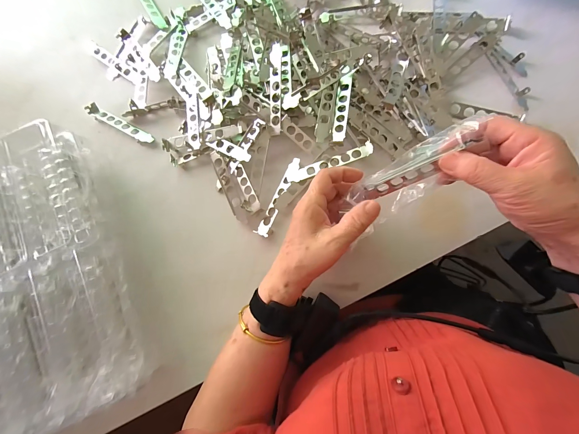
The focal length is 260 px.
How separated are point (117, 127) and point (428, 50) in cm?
47.4

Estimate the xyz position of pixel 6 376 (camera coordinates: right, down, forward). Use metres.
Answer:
(-0.305, 0.172, 0.276)

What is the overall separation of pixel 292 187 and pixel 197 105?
0.621ft

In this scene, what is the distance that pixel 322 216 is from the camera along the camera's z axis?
0.272 m

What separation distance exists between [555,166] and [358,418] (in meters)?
0.251

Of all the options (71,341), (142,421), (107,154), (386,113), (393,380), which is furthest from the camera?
(142,421)

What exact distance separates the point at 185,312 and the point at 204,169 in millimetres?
223

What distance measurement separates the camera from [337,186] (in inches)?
12.11

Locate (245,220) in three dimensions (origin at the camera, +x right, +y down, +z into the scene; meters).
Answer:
(-0.060, 0.005, 0.355)

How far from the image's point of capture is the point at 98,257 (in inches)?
12.16

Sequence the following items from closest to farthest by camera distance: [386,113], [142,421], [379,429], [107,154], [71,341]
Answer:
[379,429] < [71,341] < [386,113] < [107,154] < [142,421]

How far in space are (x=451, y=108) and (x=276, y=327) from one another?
376mm

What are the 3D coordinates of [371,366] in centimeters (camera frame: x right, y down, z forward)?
(7.1, 12.8, 21.9)

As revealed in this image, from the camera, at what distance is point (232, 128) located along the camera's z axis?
37.0cm

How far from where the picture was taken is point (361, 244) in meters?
0.352

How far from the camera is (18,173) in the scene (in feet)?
1.056

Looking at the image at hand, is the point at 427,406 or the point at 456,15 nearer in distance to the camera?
the point at 427,406

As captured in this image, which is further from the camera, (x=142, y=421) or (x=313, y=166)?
(x=142, y=421)

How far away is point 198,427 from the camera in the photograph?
10.77 inches

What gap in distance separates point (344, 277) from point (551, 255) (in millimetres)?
213

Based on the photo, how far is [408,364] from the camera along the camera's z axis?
21.1 centimetres

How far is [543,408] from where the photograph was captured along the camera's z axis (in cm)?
15.4

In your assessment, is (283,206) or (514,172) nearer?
(514,172)
